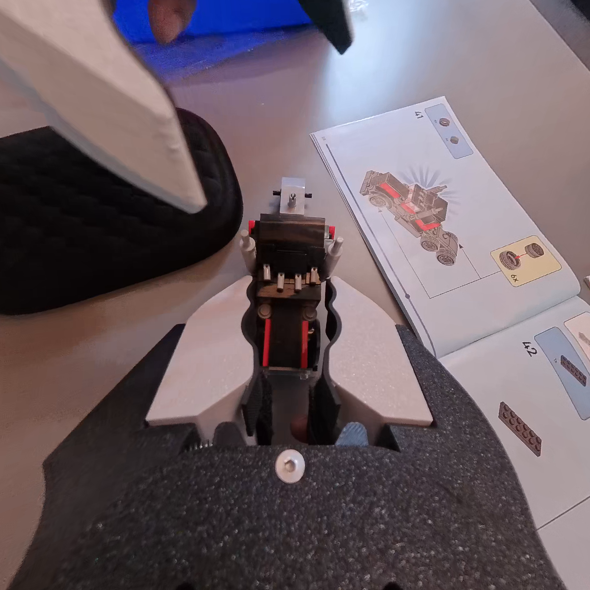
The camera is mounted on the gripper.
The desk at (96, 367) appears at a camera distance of 15 cm.
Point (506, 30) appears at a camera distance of 25 cm.
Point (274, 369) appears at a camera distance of 12 cm.
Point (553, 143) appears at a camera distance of 22 cm.
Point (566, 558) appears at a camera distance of 13 cm.
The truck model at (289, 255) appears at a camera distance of 12 cm.
